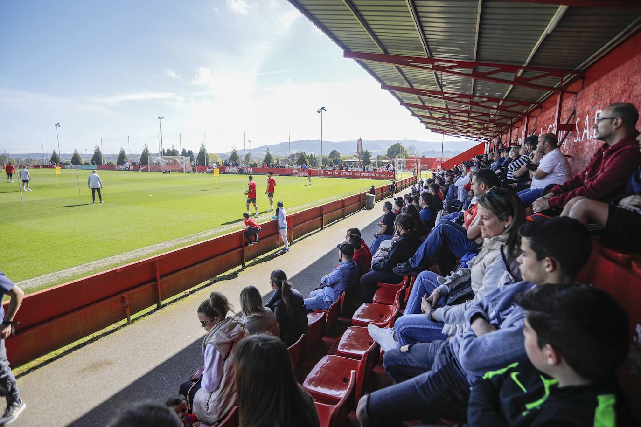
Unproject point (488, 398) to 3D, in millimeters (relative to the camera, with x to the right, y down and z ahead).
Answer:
(799, 881, 1554)

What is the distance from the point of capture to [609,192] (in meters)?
3.05

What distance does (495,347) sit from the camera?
1.79 m

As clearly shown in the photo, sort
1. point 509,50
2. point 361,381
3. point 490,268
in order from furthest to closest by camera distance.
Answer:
point 509,50 → point 361,381 → point 490,268

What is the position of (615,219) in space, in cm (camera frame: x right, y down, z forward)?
(218, 5, 241)

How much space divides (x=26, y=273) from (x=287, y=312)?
7.69 metres

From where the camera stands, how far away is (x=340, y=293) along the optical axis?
488 centimetres

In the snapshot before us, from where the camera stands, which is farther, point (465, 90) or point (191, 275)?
point (465, 90)

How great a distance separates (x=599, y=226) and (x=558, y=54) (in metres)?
7.34

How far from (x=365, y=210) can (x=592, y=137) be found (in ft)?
39.4

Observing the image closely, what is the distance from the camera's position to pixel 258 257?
9.66 meters

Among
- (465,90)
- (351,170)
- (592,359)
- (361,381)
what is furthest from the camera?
(351,170)

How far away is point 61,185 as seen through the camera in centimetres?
2792

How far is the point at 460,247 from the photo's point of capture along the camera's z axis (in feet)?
12.7

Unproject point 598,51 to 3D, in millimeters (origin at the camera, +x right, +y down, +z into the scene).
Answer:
(6113, -3571, 7168)

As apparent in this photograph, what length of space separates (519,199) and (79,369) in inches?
223

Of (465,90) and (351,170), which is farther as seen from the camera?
(351,170)

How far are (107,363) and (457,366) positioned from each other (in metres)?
4.72

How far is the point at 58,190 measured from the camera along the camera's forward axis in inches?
950

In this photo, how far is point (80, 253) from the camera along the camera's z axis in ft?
30.8

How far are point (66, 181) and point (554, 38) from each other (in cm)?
4011

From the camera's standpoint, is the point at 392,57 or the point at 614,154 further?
the point at 392,57

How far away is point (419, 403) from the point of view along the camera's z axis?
206 centimetres
